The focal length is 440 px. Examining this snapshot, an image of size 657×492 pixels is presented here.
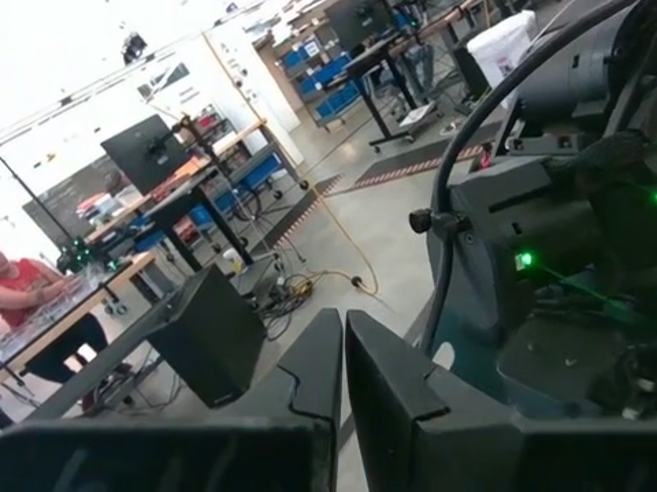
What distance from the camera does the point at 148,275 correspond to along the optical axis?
278.2cm

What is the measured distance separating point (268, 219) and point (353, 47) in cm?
187.7

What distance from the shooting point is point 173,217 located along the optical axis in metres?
3.19

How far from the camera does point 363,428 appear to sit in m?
0.09

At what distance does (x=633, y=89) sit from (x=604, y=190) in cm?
4.9

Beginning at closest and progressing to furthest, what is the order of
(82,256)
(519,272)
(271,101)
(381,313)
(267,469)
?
(267,469) → (519,272) → (381,313) → (82,256) → (271,101)

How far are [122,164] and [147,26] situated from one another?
2889 mm

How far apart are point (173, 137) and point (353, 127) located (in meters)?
3.23

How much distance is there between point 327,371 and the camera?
0.07 meters

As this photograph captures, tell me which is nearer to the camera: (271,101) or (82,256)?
(82,256)

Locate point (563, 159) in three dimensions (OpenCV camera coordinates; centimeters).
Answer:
(11.5, -4.3, 22.4)

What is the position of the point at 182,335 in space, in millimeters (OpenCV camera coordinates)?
(-766, 469, 2271)

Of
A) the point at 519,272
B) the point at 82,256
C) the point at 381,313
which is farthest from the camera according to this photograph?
the point at 82,256

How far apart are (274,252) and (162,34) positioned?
3.10 meters

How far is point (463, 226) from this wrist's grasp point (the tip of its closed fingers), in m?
0.13

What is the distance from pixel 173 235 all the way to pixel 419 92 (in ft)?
10.03

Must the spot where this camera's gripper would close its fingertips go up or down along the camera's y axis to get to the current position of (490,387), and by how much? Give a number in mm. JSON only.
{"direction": "down", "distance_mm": 101}

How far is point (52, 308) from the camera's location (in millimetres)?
2492

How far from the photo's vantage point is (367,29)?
4.17 meters

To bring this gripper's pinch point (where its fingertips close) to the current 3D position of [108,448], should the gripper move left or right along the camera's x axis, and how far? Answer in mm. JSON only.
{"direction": "left", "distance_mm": 21}

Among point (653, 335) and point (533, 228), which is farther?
point (653, 335)

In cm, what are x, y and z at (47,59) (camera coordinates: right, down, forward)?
(-268.3, -178.2, 404.5)

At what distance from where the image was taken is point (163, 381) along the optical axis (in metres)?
3.01

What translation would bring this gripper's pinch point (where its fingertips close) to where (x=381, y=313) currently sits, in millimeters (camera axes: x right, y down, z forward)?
(266, 333, 2218)

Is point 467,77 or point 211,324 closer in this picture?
point 211,324

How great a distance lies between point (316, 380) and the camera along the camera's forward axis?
0.07m

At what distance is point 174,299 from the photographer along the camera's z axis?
2.55 metres
